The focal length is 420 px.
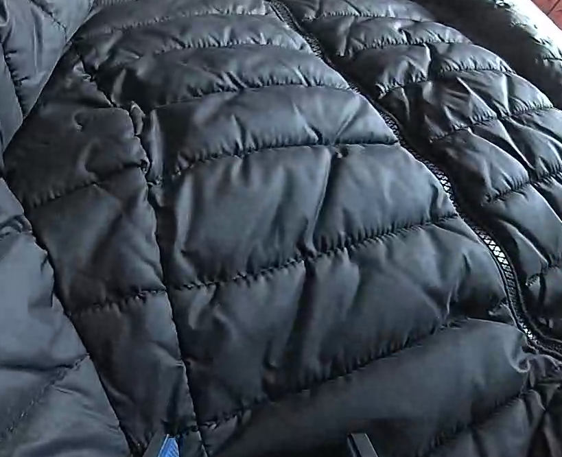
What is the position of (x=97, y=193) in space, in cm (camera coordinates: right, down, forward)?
(-9.8, -2.3, 21.5)

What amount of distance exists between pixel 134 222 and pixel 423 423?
183 millimetres

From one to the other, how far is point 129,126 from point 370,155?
6.12 inches

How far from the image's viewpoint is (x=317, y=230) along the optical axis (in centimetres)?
23.5

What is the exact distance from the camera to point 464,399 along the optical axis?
20.1 centimetres

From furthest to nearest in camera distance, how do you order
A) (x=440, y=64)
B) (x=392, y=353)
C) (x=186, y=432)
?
(x=440, y=64)
(x=392, y=353)
(x=186, y=432)

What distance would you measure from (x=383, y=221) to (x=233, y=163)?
9.4 centimetres

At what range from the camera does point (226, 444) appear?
18.4cm

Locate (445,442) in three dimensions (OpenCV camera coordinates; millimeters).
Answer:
(90, 108, 190)

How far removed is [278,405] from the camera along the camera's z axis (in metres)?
0.19

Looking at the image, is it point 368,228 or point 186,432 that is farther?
point 368,228

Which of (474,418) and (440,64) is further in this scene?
(440,64)

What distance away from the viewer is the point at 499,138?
1.065 ft

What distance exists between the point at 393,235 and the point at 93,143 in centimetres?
18.7

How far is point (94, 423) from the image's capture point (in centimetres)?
16.5

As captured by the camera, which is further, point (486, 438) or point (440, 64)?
point (440, 64)

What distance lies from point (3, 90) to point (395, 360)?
0.907 feet

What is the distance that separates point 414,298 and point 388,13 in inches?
16.14

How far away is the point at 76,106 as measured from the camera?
264 mm

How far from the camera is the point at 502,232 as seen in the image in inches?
10.83

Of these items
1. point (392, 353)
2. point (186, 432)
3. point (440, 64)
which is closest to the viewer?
point (186, 432)

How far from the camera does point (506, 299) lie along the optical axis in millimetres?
252

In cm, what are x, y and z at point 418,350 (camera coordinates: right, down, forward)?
(7.6, 6.3, 21.4)
